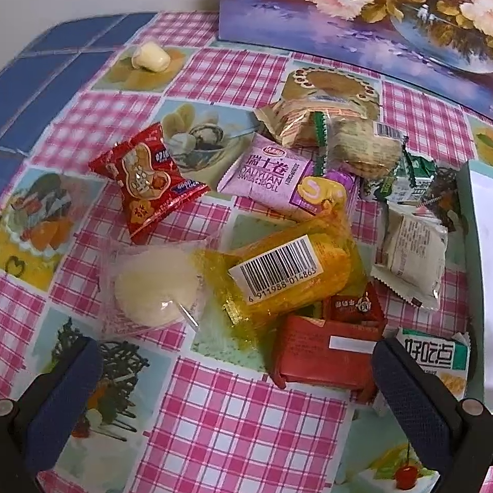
Input: For a viewer looking at a mirror reflection of this photo, which item sits on the right-hand side, the barcode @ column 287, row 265 or the orange-red packet @ column 140, row 165?
Output: The orange-red packet.
Input: After mirroring the image top-to-bottom, which would appear higher, the orange-red packet @ column 140, row 165 or the barcode?
Output: The barcode.
Input: Cropping in from just one edge, from which edge, top or bottom, would the orange-red packet @ column 140, row 165 survive longer than the barcode?
Output: Bottom.
Input: If a sheet slid horizontally across the camera's lens and covered the orange-red packet @ column 140, row 165 before the barcode, which side did it come in from, right or left?
Output: Left.
